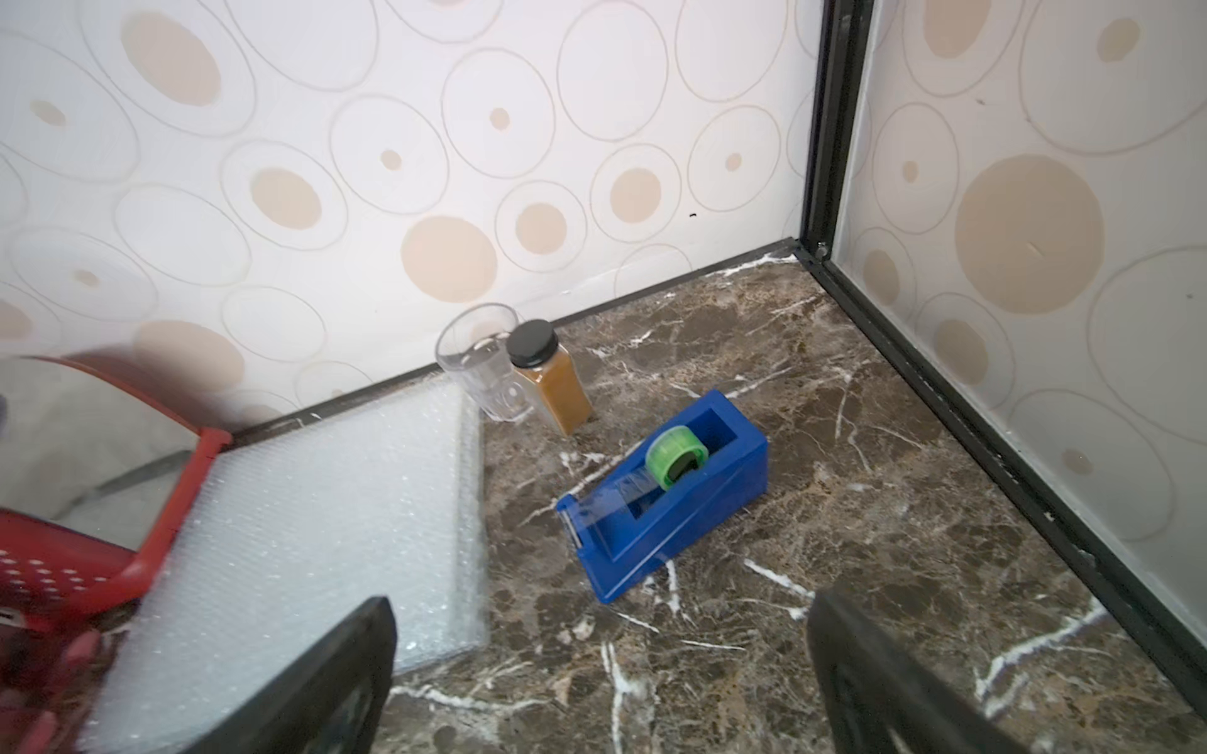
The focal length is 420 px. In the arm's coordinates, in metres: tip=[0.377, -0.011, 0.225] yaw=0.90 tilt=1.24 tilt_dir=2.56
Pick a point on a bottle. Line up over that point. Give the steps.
Bottle: pixel (542, 362)
Where the gripper would land: (693, 738)
Offset right in the picture ≈ -0.084 m
Offset up in the picture ≈ 0.215 m
Picture right, in the arm's axes = (cos(yaw), sin(yaw)) = (cos(0.90), sin(0.90)) = (0.622, 0.783)
Picture up, in the arm's axes = (-sin(yaw), cos(yaw)) = (-0.783, 0.622)
Move = offset right × picture right + offset up × picture up = -0.084 × (0.622, 0.783) + 0.215 × (-0.783, 0.622) = (-0.221, 0.068) m
New position = tip + move = (0.377, -0.011) + (-0.221, 0.068) = (0.156, 0.057) m
Distance to move = √((-0.221)² + 0.068²) = 0.231 m
Already lined up (within 0.02 m)? 0.231 ≥ 0.02, so no
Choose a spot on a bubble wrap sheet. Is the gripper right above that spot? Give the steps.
Bubble wrap sheet: pixel (337, 514)
Where the gripper would land: (693, 738)
Offset right in the picture ≈ -0.327 m
Offset up in the picture ≈ 0.164 m
Picture right, in the arm's axes = (cos(yaw), sin(yaw)) = (cos(0.90), sin(0.90)) = (0.622, 0.783)
Picture up, in the arm's axes = (-sin(yaw), cos(yaw)) = (-0.783, 0.622)
Move = offset right × picture right + offset up × picture up = -0.327 × (0.622, 0.783) + 0.164 × (-0.783, 0.622) = (-0.332, -0.154) m
New position = tip + move = (0.377, -0.011) + (-0.332, -0.154) = (0.045, -0.165) m
Distance to move = √((-0.332)² + (-0.154)²) = 0.366 m
Lined up (within 0.02 m)? 0.366 ≥ 0.02, so no
